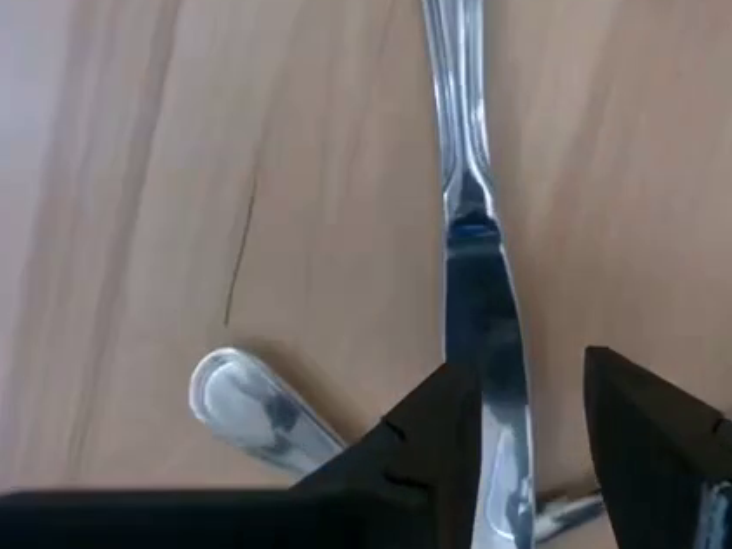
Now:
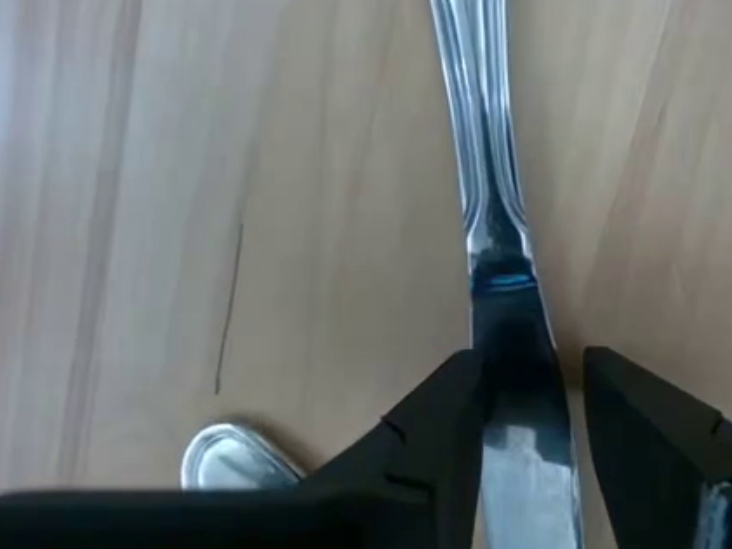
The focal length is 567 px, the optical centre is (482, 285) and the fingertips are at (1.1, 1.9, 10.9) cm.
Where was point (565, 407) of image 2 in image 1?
[520, 343]
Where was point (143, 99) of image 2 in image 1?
[178, 88]
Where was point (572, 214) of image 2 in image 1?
[531, 180]
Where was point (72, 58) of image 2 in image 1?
[116, 55]
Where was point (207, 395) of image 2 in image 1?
[218, 326]
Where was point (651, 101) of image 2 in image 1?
[596, 89]
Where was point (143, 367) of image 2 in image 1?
[160, 310]
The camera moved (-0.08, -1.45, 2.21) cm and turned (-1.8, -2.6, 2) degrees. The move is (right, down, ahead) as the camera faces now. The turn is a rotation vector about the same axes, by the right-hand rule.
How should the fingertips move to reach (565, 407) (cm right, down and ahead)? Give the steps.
Same point in image 1: (520, 343)
Lens distortion: small
With the camera's turn undone = (520, 343) rotated by (1.8, 2.6, -2) degrees = (547, 323)
Parallax in y = 323 - 407 = -84 px
Pixels from centre = 323 - 285 = 38 px
Depth = (focal length · move down - pixels from centre · move ahead) / parallax = (567 · (-1.45) - 38 · 2.21) / (-84) = (-822.15 - 83.98) / (-84) = -906.13 / (-84) = 10.8 cm
Right of the camera = (x - centre x) · depth / focal length = (565 - 482) · 10.8 / 567 = 1.6 cm
Down from the camera = (y - centre y) · depth / focal length = (407 - 285) · 10.8 / 567 = 2.3 cm
Offset = (right, down, depth) - fingertips = (1.6, 2.3, 10.8) - (1.1, 1.9, 10.9) = (0.5, 0.4, -0.1) cm
Is that point where the fingertips would close? yes
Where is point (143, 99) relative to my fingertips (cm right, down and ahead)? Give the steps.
Same point in image 1: (178, 88)
Lens distortion: small
With the camera's turn undone = (178, 88) rotated by (1.8, 2.6, -2) degrees = (200, 83)
Parallax in x = 200 - 143 = 57 px
Pixels from centre = 200 - 482 = -282 px
Depth = (focal length · move right - pixels from centre · move ahead) / parallax = (567 · (-0.08) - (-282) · 2.21) / 57 = (-45.36 - (-623.22)) / 57 = 577.86 / 57 = 10.1 cm
Right of the camera = (x - centre x) · depth / focal length = (143 - 482) · 10.1 / 567 = -6.0 cm
Down from the camera = (y - centre y) · depth / focal length = (99 - 285) · 10.1 / 567 = -3.3 cm
Offset = (right, down, depth) - fingertips = (-6.0, -3.3, 10.1) - (1.1, 1.9, 10.9) = (-7.1, -5.2, -0.8) cm
Is that point where the fingertips would close? no
